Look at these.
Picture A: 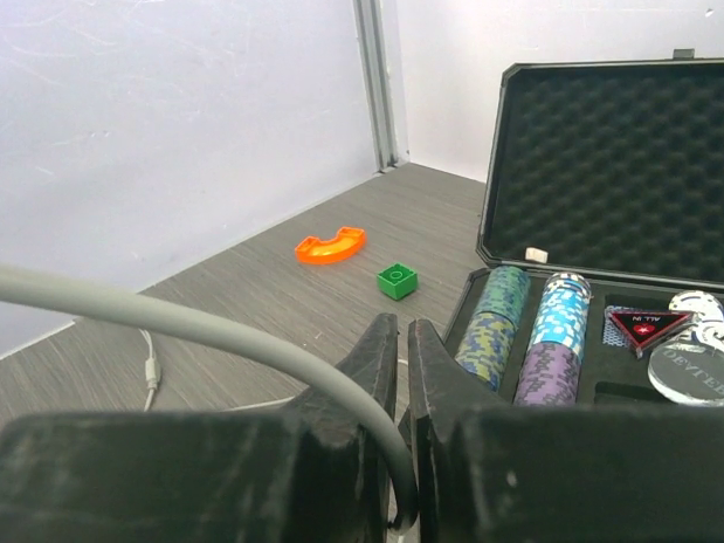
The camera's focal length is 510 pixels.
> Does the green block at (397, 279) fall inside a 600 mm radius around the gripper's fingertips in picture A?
yes
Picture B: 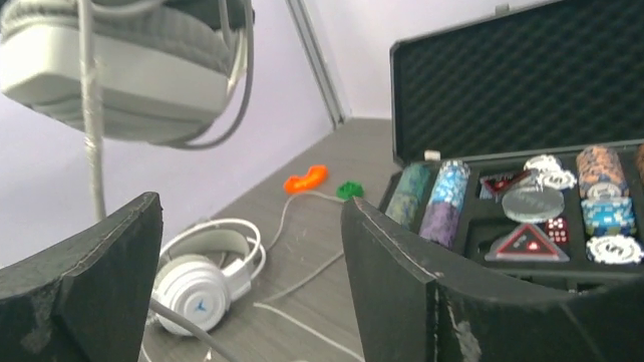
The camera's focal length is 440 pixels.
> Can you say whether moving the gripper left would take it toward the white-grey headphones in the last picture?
yes
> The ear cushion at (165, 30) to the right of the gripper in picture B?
no
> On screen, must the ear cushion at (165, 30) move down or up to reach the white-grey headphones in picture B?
down
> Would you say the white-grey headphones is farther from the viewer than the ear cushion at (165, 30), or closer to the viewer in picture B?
farther
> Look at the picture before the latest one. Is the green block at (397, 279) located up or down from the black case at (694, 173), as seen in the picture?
down
